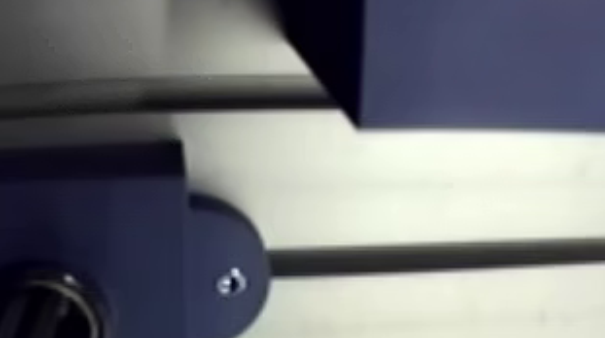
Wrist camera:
Operator: What is the depth value of the point at 596,245? I need it in cm. Leave out the unit.
Robot: 23.6
Operator: For this image, determine the depth of the blue-grey block at pixel 502,4. I need it in cm. Leave out the unit.
Robot: 12.1
Operator: what is distance of the point at 580,204 to the camera
I need it in cm. Leave out the unit.
Robot: 22.2
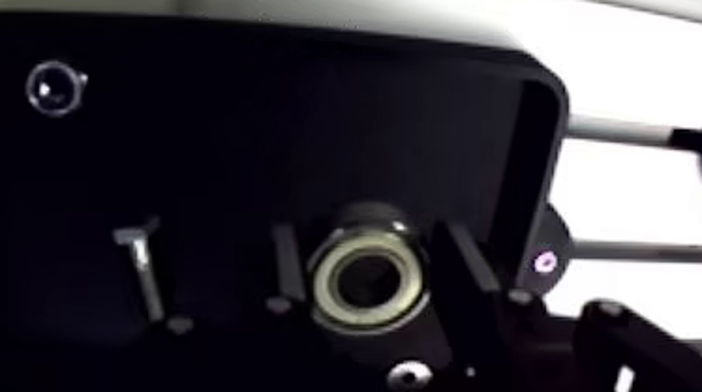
Operator: What is the depth value of the small metal pin at pixel 141,263? I need it in cm. Leave out the unit.
Robot: 23.6
Operator: For this image, determine the depth of the point at 676,167. I need it in cm. Leave out the unit.
Robot: 26.7
Operator: what is distance of the point at 552,323 to the camera
I need it in cm. Leave out the unit.
Robot: 13.7
